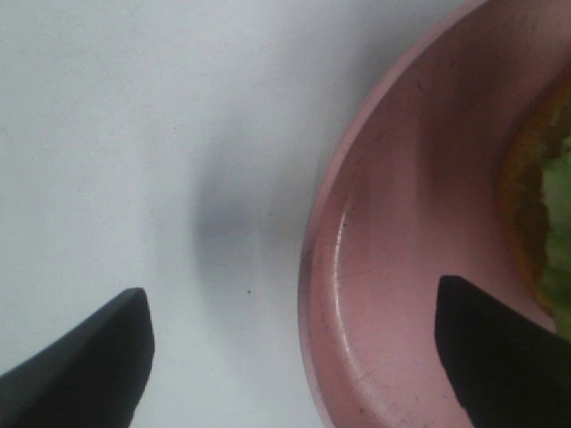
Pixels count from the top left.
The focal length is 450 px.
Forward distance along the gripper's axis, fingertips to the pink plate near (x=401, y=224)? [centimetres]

4.4 centimeters

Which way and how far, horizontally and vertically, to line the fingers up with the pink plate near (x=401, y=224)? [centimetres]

4.3 centimeters to the right, 0.6 centimeters up

